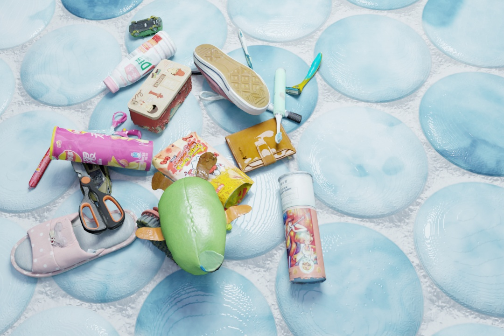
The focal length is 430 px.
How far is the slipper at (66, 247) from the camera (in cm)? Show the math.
Opposite edges: (11, 263), (135, 215)
True size across the view ≈ 27.6 cm
Apparent size = √((135 - 11)² + (263 - 215)²) = 133 px
Depth = focal length · true size / apparent size = 430 · 27.6 / 133 = 89.2 cm
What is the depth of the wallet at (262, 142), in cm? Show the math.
Opposite edges: (233, 156), (286, 135)
True size across the view ≈ 12.8 cm
Apparent size = √((286 - 233)² + (156 - 135)²) = 57 px
Depth = focal length · true size / apparent size = 430 · 12.8 / 57 = 96.6 cm
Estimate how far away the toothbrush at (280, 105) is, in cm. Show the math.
Opposite edges: (279, 68), (279, 143)
True size across the view ≈ 17.2 cm
Apparent size = 143 - 68 = 75 px
Depth = focal length · true size / apparent size = 430 · 17.2 / 75 = 98.6 cm
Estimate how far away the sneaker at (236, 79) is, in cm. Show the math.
Opposite edges: (193, 53), (268, 104)
True size across the view ≈ 21.2 cm
Apparent size = √((268 - 193)² + (104 - 53)²) = 91 px
Depth = focal length · true size / apparent size = 430 · 21.2 / 91 = 100.2 cm
